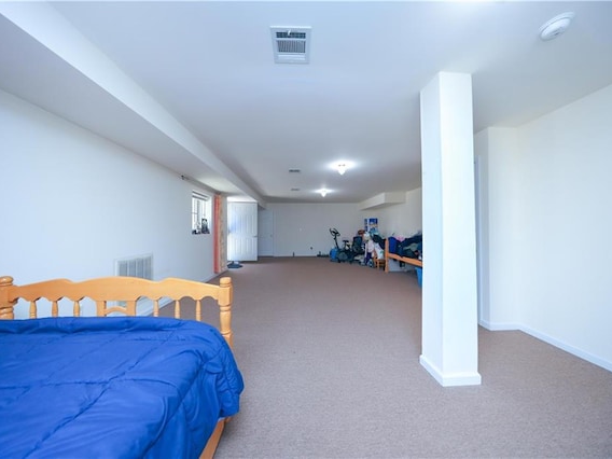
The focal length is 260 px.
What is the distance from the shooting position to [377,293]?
464 cm

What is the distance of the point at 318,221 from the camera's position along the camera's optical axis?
1066cm

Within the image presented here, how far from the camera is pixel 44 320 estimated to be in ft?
4.31

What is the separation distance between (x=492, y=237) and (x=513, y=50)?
1.83m

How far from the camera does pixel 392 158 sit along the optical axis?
4224 mm

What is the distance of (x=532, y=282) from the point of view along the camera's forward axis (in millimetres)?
2739

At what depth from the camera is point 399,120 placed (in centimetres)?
270

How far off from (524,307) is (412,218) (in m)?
4.83

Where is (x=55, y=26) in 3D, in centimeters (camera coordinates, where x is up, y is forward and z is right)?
(105, 137, -130)

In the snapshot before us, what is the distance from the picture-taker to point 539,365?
2125mm

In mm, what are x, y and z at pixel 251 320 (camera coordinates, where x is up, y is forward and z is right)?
(-1108, 3214, -662)

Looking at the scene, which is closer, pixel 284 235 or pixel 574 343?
pixel 574 343

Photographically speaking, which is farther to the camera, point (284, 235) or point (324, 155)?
point (284, 235)

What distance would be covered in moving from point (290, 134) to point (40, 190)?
7.38 ft

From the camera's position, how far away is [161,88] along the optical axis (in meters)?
2.10

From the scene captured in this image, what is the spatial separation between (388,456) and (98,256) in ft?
9.39

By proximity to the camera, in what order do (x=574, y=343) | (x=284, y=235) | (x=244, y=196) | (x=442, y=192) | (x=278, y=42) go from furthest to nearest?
(x=284, y=235), (x=244, y=196), (x=574, y=343), (x=442, y=192), (x=278, y=42)

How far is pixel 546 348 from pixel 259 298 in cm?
348

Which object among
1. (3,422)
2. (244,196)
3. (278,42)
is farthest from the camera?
(244,196)

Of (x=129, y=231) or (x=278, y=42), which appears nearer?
(x=278, y=42)

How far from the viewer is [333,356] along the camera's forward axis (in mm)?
2330

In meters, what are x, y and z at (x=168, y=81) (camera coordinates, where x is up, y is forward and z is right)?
(1.12, 2.00, -1.04)

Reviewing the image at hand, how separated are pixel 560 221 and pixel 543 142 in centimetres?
79
